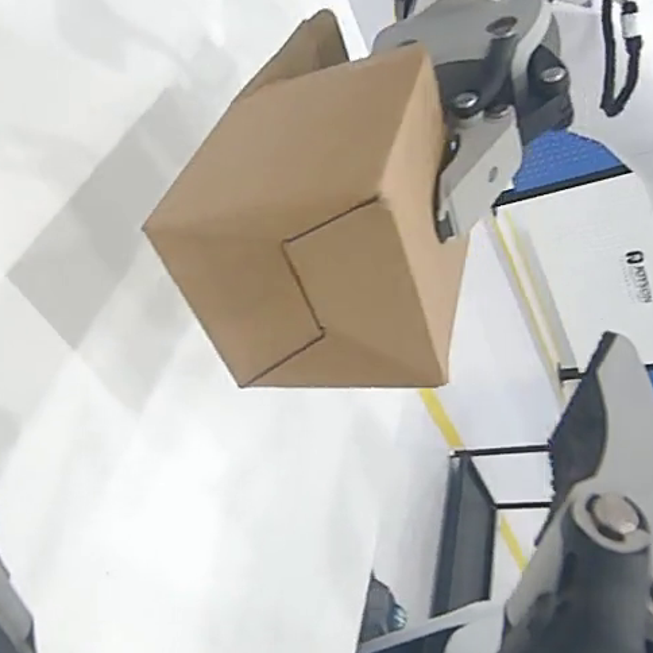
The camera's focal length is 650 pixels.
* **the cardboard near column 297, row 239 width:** 8.6 centimeters
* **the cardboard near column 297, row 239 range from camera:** 18.4 centimeters
